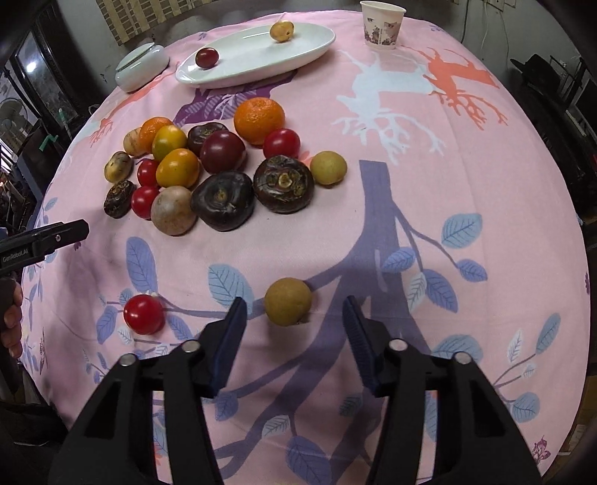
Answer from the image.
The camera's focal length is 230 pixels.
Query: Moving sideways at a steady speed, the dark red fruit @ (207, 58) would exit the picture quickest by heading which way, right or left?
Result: Left.
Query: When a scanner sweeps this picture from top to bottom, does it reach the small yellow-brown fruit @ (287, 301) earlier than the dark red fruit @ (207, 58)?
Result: No.
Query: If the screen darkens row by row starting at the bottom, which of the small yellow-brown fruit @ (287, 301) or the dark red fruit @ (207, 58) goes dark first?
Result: The small yellow-brown fruit.
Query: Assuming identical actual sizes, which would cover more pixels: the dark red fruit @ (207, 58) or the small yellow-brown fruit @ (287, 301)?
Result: The small yellow-brown fruit.
